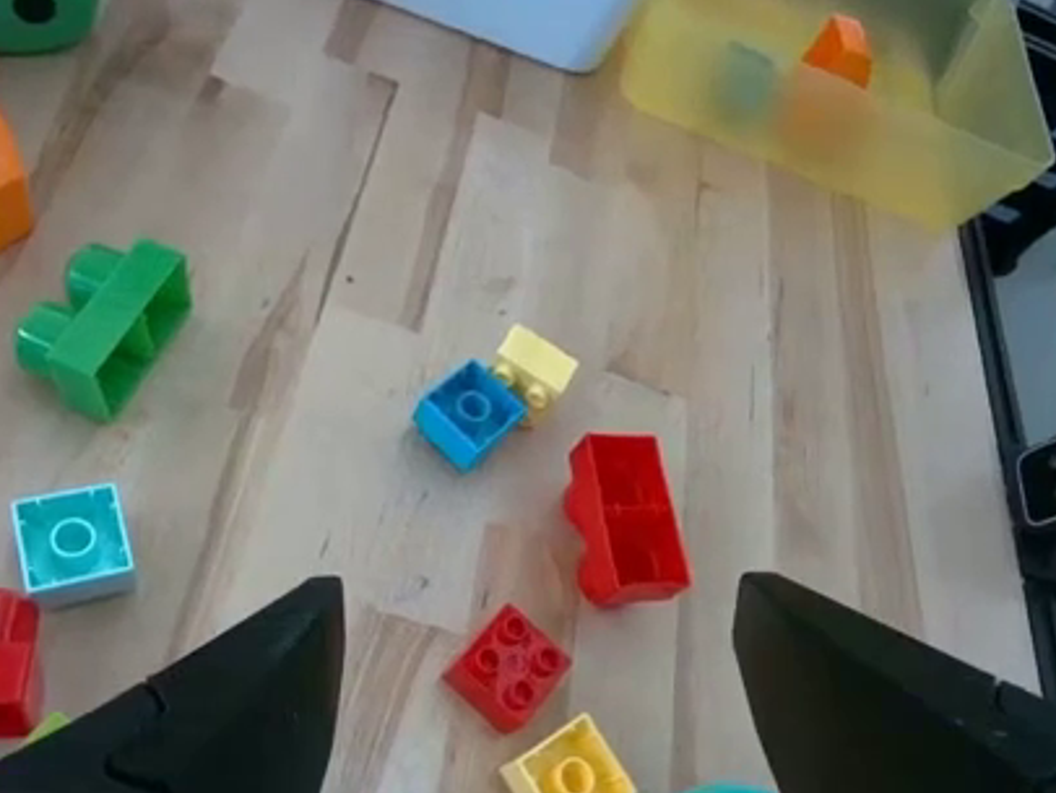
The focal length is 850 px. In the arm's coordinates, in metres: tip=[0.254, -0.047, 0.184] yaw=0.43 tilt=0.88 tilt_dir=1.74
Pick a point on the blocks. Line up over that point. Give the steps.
Blocks: pixel (628, 523)
Going straight down, the gripper lands at: (325, 791)
Offset right in the image ≈ 0.102 m
Offset up in the image ≈ 0.094 m
Image right, in the arm's axes = (cos(yaw), sin(yaw)) = (cos(0.43), sin(0.43)) = (0.909, 0.417)
Image up, in the arm's axes = (-sin(yaw), cos(yaw)) = (-0.417, 0.909)
Move = offset right * image right + offset up * image up = 0.102 * (0.909, 0.417) + 0.094 * (-0.417, 0.909) = (0.054, 0.128) m
Goal = tip + move = (0.254, -0.047) + (0.054, 0.128) = (0.308, 0.081) m
Length of the move = sqrt(0.054^2 + 0.128^2) = 0.139 m
Lined up before moving (within 0.02 m)? 0.139 >= 0.02, so no
